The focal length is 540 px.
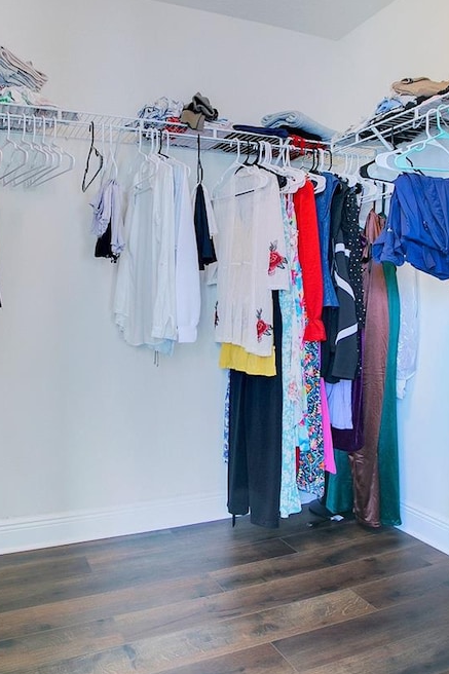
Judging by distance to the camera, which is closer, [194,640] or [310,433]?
[194,640]

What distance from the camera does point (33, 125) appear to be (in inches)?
84.9

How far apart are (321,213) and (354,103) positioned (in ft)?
3.44

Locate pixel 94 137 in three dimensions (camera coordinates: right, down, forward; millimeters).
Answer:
(-589, -904, 2328)

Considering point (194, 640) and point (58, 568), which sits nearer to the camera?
point (194, 640)

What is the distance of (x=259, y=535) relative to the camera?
2.68 m

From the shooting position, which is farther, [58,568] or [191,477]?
[191,477]

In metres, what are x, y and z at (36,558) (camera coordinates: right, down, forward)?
(-0.83, 0.97, 2.41)

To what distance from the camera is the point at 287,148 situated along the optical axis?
96.9 inches

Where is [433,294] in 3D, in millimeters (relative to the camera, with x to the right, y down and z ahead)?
(980, -206, 2561)

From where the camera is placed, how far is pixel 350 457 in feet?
9.21

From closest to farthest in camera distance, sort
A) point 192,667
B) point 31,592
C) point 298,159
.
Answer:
point 192,667 < point 31,592 < point 298,159

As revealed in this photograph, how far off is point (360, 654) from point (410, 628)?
0.25m

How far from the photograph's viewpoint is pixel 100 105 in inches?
97.0

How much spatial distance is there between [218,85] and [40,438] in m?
1.97

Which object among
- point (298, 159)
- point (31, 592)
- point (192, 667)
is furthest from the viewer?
point (298, 159)

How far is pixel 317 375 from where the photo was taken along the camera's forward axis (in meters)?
2.34

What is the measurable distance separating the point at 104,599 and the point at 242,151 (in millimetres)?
2097

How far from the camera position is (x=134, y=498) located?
2687 millimetres

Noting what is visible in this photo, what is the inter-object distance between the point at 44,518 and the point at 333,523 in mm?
1407

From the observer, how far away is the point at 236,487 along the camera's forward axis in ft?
8.39

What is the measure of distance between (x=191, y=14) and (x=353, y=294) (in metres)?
1.67

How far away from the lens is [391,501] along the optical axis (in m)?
2.72
